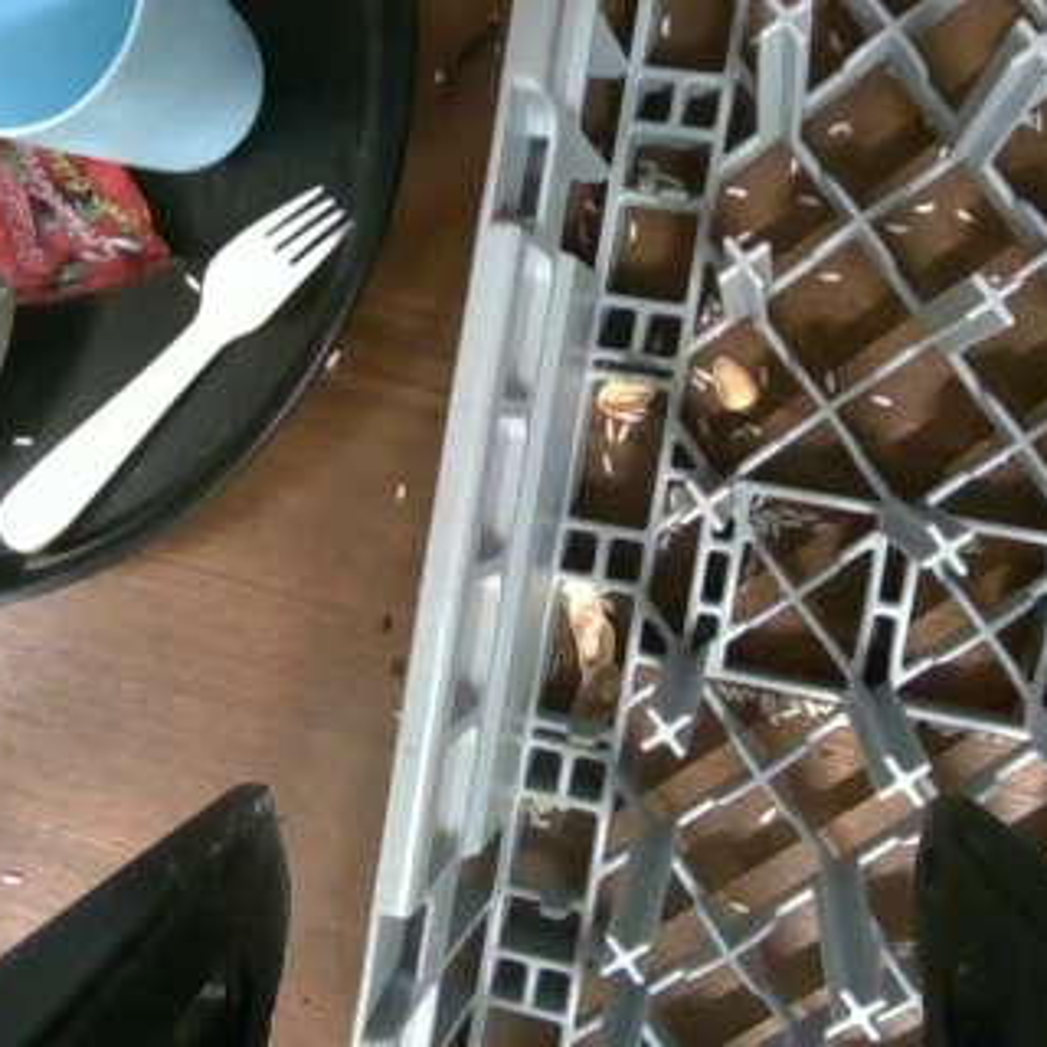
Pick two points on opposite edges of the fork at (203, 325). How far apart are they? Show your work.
Actual span ≈ 16.1 cm
Edge pixels: (0, 537), (327, 198)
Span in pixels = √((327 - 0)² + (537 - 198)²) = 471 px
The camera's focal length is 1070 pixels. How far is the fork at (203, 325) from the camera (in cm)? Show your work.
Distance = focal length × actual span / span in pixels = 1070 × 16.1 / 471 = 36.6 cm
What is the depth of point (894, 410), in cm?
31.2
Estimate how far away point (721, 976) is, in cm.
32.6
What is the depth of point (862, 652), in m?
0.304
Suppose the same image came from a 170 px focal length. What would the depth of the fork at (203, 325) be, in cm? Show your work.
Distance = focal length × actual span / span in pixels = 170 × 16.1 / 471 = 5.8 cm
